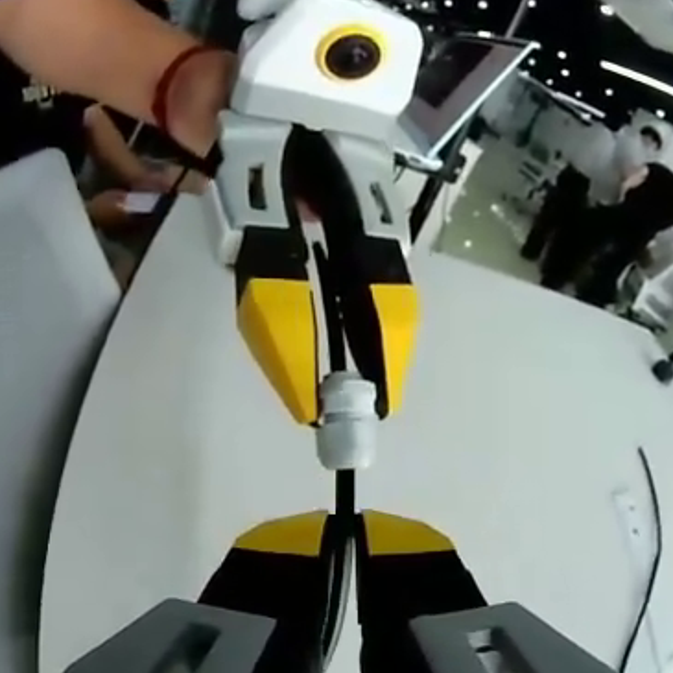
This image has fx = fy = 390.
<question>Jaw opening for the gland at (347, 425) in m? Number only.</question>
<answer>0.018</answer>
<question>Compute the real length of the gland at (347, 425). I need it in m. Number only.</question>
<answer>0.031</answer>
